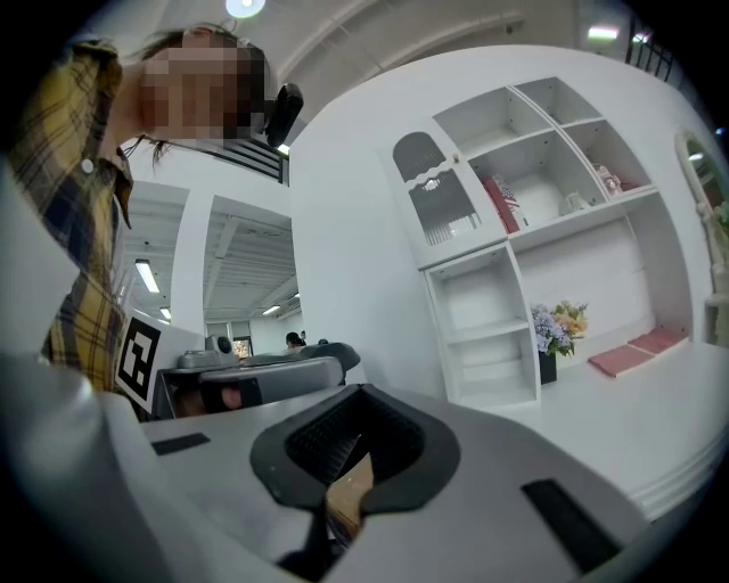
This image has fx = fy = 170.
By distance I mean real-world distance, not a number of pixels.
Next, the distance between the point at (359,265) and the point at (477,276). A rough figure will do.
about 65 centimetres

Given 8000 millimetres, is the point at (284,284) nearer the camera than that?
yes

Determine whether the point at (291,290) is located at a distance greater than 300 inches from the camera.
no

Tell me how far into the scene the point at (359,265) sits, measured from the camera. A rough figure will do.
about 103 centimetres

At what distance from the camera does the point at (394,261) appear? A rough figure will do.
about 89 centimetres

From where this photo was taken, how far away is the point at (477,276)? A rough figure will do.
about 64 centimetres

